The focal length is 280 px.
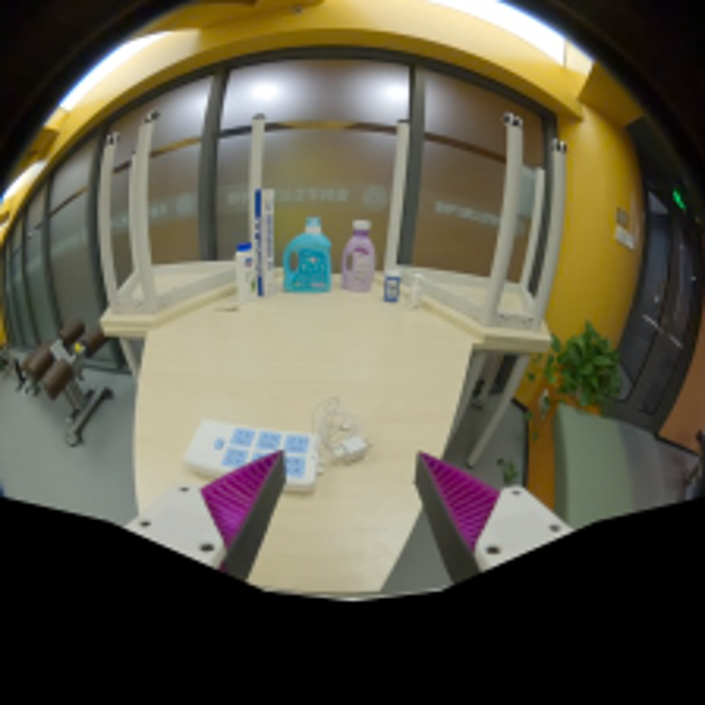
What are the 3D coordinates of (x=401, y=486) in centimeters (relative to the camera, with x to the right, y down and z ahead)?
(7.1, 19.9, 36.8)

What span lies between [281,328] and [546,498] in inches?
45.74

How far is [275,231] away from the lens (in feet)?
4.01

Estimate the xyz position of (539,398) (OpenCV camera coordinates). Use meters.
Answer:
(1.122, 0.279, 1.359)

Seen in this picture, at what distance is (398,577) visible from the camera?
0.80 metres

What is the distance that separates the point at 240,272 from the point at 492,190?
126.3 cm

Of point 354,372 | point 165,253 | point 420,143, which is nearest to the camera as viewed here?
point 354,372

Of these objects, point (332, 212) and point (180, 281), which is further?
point (332, 212)

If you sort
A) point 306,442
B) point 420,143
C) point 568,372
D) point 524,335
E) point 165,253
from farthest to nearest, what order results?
point 165,253 > point 568,372 > point 420,143 > point 524,335 > point 306,442

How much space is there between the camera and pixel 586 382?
3.053 feet

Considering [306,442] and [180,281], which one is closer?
[306,442]

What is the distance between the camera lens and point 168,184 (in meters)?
0.99

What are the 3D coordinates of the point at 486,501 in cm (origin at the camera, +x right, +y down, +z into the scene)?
(5.5, 6.2, 9.1)

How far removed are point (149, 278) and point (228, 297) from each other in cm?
32.1

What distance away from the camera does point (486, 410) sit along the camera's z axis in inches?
66.16

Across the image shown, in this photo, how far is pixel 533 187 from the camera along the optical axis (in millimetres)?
1029

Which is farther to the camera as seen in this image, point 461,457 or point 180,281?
point 461,457

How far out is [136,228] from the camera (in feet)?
1.90

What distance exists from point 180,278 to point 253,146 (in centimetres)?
66.6

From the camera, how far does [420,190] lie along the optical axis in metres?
1.10

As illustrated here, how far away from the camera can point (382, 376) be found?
1.978 ft

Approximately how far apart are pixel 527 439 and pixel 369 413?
1.44m

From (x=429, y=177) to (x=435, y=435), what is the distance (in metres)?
1.19
